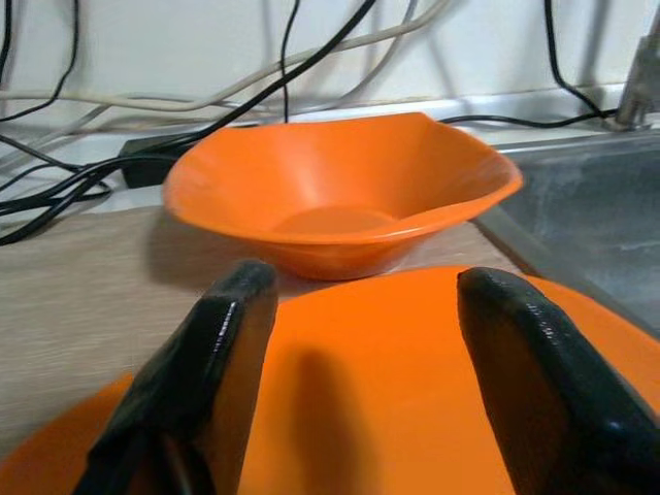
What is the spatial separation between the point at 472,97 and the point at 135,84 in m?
0.360

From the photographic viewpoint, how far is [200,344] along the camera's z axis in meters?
0.066

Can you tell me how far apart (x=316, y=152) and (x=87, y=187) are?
181mm

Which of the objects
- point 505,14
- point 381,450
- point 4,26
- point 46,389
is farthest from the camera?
point 505,14

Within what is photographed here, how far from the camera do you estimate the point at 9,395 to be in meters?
0.178

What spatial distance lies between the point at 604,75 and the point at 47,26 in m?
0.588

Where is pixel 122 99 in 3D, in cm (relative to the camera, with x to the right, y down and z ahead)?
(-20.1, -14.4, 39.3)

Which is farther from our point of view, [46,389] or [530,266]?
[530,266]

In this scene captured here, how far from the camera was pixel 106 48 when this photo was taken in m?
0.386

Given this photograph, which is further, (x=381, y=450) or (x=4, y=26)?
(x=4, y=26)

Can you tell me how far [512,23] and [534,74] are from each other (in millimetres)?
66

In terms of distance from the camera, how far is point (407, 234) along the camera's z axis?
0.163m

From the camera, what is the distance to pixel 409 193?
29.5cm

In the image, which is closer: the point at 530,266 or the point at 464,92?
the point at 530,266

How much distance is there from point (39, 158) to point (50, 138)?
1.19 inches

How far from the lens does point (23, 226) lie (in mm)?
302

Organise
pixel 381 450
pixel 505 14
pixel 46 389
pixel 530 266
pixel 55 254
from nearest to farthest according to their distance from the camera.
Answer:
pixel 381 450 < pixel 46 389 < pixel 530 266 < pixel 55 254 < pixel 505 14

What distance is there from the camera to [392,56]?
0.440m

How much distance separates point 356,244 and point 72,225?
0.851 feet

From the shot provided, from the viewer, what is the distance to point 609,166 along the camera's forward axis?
16.62 inches

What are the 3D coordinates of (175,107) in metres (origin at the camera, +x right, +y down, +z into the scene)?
(-0.154, -0.139, 0.404)

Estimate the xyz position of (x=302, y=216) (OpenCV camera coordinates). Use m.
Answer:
(-0.023, -0.025, 0.304)

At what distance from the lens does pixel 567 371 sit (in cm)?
6.2
